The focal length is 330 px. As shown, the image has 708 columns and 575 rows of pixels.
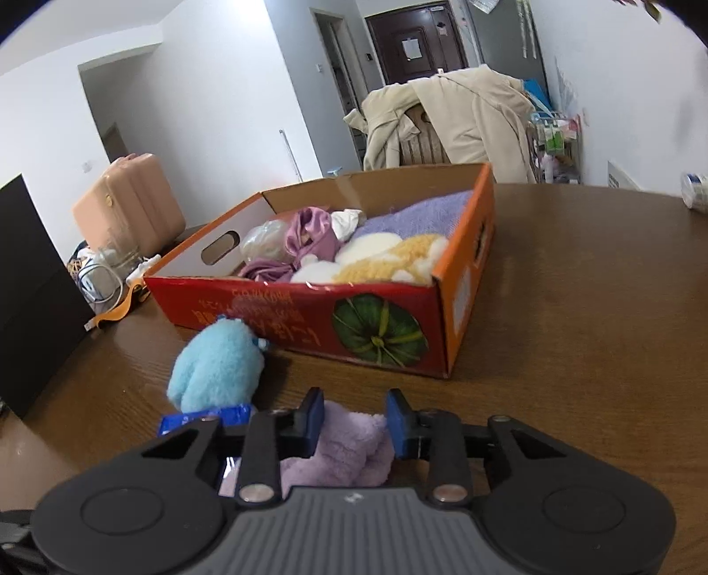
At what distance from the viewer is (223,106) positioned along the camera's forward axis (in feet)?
8.048

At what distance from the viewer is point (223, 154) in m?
2.841

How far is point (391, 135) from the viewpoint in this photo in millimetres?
879

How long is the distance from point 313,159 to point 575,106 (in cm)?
211.3

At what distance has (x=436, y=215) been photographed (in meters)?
0.285

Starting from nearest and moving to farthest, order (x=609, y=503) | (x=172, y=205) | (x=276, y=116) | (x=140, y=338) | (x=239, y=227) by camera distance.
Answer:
(x=609, y=503) → (x=140, y=338) → (x=239, y=227) → (x=172, y=205) → (x=276, y=116)

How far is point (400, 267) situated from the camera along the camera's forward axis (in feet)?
0.652

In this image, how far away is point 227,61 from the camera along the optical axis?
6.918ft

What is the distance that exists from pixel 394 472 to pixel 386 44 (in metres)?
4.882

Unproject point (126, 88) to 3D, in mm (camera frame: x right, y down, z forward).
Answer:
(-2837, -2863, 2530)

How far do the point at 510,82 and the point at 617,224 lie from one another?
69.9cm

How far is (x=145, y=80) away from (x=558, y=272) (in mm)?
4315

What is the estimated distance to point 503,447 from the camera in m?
0.072

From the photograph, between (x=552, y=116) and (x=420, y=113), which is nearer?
(x=420, y=113)

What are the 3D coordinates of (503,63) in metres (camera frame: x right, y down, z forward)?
(1.179, -2.051, 1.827)

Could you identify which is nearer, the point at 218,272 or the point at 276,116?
the point at 218,272

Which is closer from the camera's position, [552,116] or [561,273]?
[561,273]

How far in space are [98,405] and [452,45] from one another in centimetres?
473.3

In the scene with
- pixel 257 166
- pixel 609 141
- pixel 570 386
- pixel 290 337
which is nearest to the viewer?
pixel 570 386

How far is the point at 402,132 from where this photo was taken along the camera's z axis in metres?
0.871

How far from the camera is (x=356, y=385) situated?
0.678 feet

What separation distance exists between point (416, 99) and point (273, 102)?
2.123m

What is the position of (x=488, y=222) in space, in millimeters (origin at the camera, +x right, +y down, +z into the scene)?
(117, -86, 266)
